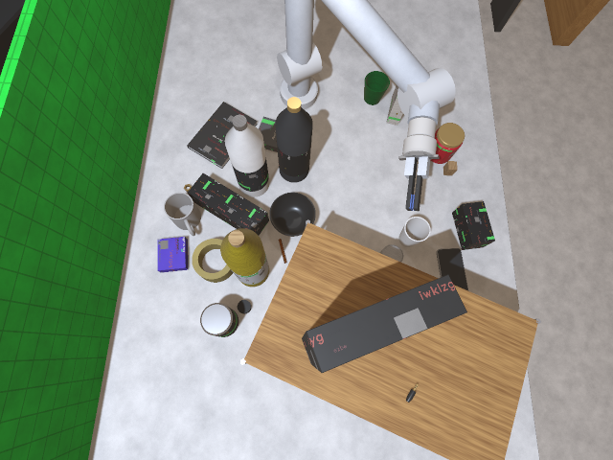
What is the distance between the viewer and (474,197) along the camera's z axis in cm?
110.2

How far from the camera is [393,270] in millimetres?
753

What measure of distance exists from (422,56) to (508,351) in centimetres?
95.9

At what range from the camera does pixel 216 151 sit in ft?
3.62

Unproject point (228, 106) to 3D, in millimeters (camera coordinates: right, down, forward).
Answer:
(-235, -371, 1149)

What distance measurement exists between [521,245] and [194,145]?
5.224 feet

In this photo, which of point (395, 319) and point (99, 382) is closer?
point (395, 319)

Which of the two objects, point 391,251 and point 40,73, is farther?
point 391,251

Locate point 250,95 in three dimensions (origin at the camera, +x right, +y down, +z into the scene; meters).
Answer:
(-0.174, -0.417, 1.184)

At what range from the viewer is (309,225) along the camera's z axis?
776 mm

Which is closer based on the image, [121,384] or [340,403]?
[340,403]

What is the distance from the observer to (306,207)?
1.05 m

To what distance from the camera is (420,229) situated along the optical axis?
3.339 ft

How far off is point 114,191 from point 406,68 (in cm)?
75.0

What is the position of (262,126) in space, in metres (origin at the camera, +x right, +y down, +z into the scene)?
(-0.128, -0.304, 1.118)

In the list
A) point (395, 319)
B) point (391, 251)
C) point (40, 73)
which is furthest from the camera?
point (391, 251)

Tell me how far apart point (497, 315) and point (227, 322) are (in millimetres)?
566

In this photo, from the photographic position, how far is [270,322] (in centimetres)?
71.6

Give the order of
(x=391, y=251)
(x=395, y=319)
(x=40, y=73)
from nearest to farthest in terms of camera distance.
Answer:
(x=395, y=319) → (x=40, y=73) → (x=391, y=251)

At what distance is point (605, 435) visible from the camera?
1.61 m

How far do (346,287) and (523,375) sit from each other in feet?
1.18

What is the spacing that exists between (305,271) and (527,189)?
167.2cm

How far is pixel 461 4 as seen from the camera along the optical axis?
52.00 inches
